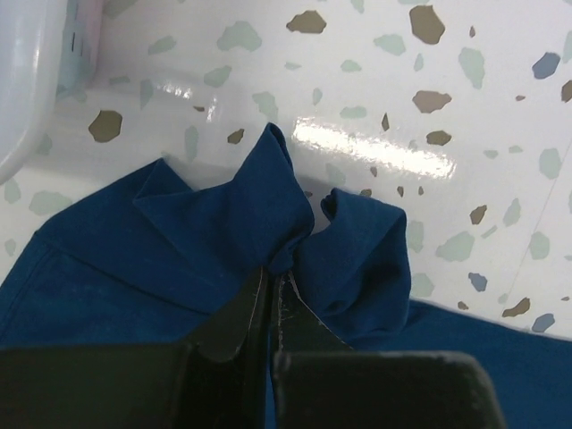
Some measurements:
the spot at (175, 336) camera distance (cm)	19.9
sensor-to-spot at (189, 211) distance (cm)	15.8
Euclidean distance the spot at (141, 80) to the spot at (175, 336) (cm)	14.0
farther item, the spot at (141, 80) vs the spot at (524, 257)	spot at (524, 257)
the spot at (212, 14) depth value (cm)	17.1
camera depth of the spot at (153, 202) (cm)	16.4
